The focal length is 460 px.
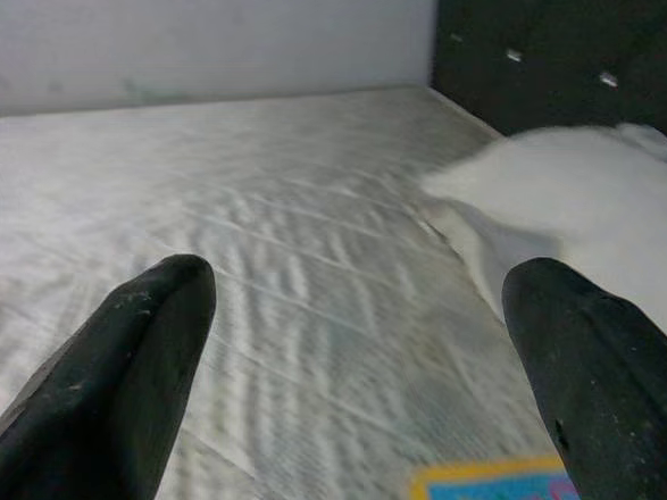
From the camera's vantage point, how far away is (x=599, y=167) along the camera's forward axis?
1.509 feet

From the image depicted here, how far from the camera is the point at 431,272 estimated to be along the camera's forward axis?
1.918 ft

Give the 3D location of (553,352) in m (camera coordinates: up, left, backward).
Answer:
(-0.018, -0.039, -0.082)

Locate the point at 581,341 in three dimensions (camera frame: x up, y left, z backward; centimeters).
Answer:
(-1.5, -4.0, -7.4)

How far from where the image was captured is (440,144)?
3.061 feet

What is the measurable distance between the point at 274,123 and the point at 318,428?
2.682ft

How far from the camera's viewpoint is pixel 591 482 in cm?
7.1

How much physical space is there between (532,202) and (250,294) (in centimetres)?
32.8

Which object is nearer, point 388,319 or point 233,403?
point 233,403

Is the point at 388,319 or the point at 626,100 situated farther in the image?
the point at 626,100

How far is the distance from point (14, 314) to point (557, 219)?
59.8 centimetres

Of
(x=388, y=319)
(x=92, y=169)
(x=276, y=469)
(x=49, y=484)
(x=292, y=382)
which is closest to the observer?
(x=49, y=484)

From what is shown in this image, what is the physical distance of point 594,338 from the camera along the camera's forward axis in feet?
0.23

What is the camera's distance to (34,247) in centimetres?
64.4

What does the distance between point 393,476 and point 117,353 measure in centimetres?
34.8

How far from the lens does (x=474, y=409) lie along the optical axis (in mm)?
413

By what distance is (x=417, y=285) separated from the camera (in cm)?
56.2

